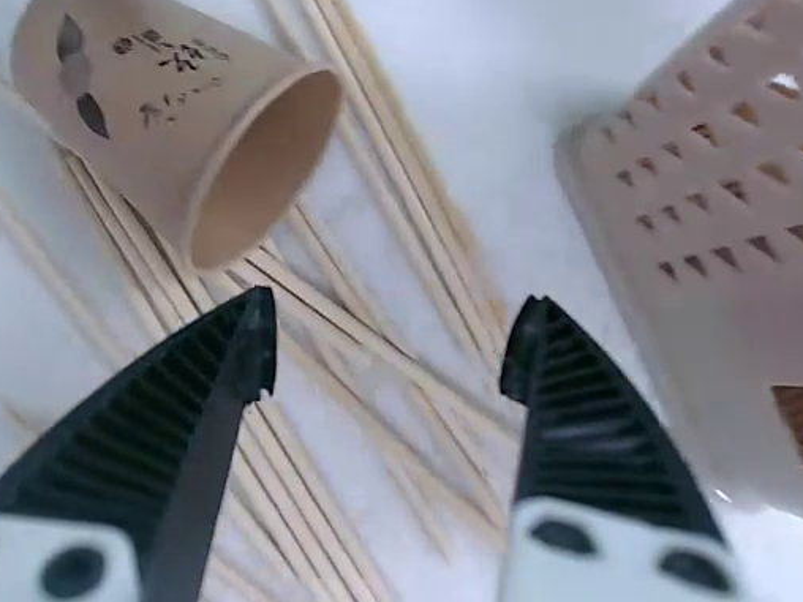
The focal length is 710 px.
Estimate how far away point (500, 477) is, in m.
0.240
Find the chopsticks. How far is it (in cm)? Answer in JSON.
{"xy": [337, 334], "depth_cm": 24.7}
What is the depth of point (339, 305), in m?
0.249
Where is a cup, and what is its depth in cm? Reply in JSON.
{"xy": [171, 108], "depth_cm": 17.8}
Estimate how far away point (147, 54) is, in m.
0.189
